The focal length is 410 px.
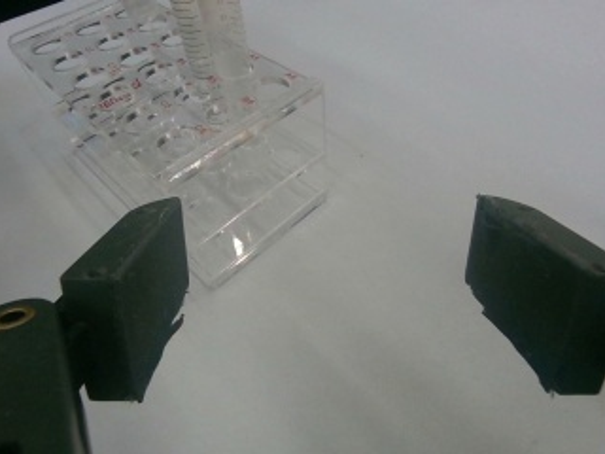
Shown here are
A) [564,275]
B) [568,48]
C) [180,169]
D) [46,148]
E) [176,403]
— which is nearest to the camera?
[564,275]

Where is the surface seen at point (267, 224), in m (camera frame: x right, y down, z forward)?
(-0.018, -0.001, 0.217)

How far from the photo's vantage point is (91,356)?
71 mm

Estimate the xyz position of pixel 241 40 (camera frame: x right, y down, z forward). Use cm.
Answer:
(-2.6, -7.9, 17.4)

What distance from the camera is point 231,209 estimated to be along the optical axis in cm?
18.6

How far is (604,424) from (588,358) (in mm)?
108

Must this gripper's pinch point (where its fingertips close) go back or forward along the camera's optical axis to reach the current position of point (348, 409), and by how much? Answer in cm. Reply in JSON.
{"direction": "forward", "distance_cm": 4.7}

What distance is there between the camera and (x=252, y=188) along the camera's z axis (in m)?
0.192

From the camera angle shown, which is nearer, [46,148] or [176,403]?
[176,403]

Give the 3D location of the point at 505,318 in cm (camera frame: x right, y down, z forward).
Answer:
(4.4, 2.0, 8.9)

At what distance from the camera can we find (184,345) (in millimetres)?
180

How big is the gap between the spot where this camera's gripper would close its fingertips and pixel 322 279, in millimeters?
85

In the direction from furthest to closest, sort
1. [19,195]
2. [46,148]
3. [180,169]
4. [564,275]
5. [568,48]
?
[568,48]
[46,148]
[19,195]
[180,169]
[564,275]

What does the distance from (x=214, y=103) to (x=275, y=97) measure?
1.00 inches

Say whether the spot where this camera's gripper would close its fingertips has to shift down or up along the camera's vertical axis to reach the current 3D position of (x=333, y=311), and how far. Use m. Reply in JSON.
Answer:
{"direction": "down", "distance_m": 0.031}

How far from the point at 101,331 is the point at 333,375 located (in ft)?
0.384

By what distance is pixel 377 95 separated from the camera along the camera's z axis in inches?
11.11

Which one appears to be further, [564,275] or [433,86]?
[433,86]

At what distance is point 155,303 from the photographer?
83 millimetres

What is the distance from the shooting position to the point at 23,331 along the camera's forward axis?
0.062 metres

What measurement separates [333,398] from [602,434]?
97mm

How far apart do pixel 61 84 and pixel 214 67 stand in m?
0.077

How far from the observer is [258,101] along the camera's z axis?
6.64 inches

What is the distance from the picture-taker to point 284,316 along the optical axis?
0.185 meters

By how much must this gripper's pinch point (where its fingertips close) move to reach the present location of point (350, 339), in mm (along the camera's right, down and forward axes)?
(13, 42, 64)

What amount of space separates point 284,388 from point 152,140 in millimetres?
111

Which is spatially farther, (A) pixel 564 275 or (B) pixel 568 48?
(B) pixel 568 48
